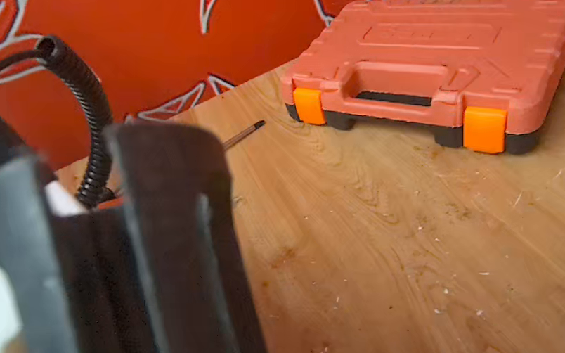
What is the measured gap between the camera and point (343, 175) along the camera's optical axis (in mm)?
486

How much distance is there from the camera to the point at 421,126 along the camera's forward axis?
1.664ft

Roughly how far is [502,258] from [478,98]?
138 millimetres

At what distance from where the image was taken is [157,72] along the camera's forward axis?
686mm

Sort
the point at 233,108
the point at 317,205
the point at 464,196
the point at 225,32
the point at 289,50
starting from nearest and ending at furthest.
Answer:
the point at 464,196
the point at 317,205
the point at 233,108
the point at 225,32
the point at 289,50

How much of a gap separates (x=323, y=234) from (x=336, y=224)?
0.015m

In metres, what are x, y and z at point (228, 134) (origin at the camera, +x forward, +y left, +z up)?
(0.599, 0.070, 0.049)

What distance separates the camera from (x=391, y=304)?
36.2 centimetres

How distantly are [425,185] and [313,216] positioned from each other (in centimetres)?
10.8

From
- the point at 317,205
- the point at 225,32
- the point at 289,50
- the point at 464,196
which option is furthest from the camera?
the point at 289,50

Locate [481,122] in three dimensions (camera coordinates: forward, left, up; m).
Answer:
(0.431, -0.175, 0.044)

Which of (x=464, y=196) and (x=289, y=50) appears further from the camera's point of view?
(x=289, y=50)

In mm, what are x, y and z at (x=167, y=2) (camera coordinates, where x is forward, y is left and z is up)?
(646, 158, 220)

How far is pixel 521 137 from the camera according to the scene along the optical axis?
425 mm

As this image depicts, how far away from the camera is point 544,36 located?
467 millimetres

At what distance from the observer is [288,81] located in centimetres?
54.3

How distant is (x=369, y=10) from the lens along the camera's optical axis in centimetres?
61.2

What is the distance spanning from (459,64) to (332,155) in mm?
149

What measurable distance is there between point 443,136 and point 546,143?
9.0 centimetres

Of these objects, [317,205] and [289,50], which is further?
[289,50]

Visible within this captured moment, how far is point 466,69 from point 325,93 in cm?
13.9

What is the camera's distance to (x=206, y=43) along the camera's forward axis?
69.3cm
